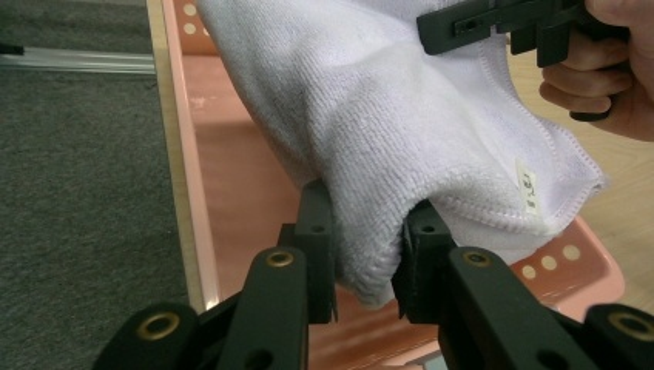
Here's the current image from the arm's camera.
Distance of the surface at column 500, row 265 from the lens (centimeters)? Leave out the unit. 6.8
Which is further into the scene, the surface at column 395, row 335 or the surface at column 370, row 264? surface at column 395, row 335
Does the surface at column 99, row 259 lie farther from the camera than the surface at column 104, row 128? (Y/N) N
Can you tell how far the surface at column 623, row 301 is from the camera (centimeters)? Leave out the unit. 29.6
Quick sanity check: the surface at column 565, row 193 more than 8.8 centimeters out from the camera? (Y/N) Y
